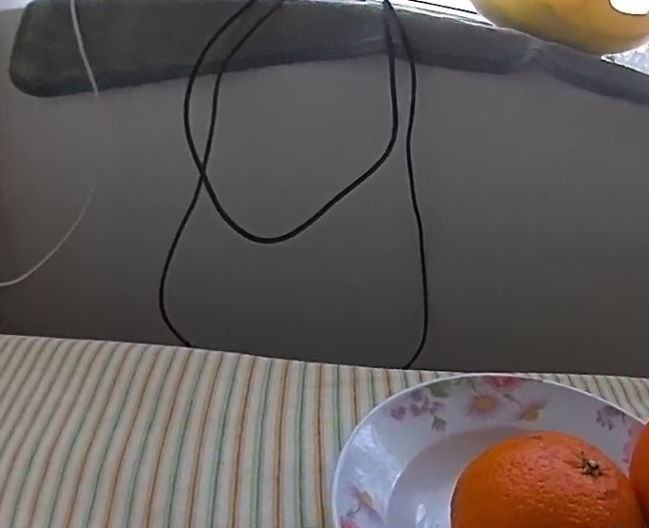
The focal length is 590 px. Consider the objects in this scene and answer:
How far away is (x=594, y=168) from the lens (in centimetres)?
45.7

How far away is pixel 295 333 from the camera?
0.526 metres

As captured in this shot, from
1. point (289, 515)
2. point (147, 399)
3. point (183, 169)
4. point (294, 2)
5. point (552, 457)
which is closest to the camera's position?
point (552, 457)

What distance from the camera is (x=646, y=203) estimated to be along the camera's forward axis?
467 millimetres

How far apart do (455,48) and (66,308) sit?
1.300ft

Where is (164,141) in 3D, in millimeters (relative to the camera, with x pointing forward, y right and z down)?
(449, -129, -100)

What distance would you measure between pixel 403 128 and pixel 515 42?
111mm

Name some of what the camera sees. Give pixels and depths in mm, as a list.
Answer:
- yellow dish (563, 14): 412 mm
- floral plate (382, 485): 215 mm

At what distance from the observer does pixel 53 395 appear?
27.9cm

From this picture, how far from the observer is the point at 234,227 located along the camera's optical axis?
0.477 meters

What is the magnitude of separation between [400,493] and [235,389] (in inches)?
4.30

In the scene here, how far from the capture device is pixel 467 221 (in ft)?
1.580

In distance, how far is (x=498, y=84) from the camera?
0.431m

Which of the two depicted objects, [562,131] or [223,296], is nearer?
[562,131]

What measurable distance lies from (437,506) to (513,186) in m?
0.316

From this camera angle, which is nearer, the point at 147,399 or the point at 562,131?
the point at 147,399

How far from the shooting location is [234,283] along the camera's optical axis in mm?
504

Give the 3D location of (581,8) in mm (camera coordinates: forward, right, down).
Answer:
(399, 183, -211)
